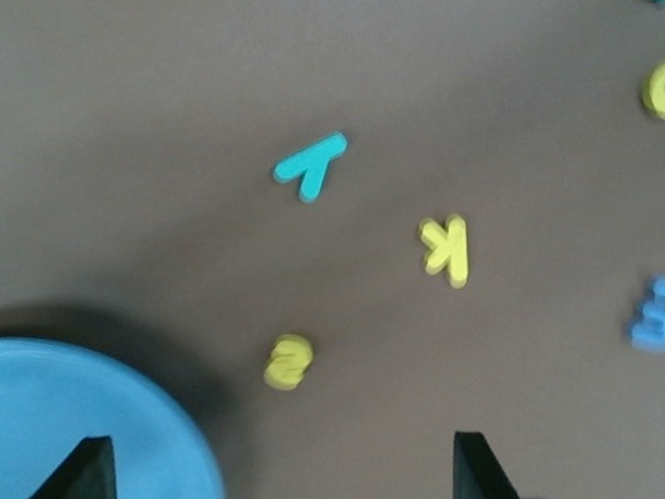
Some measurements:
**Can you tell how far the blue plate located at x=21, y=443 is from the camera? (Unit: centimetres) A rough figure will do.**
30cm.

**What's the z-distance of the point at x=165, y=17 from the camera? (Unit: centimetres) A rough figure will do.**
24cm.

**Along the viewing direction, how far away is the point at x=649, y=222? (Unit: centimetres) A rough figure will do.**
30cm.

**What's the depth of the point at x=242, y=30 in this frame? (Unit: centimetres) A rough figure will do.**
25cm.

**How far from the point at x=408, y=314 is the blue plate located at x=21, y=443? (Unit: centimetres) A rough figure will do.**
21cm.

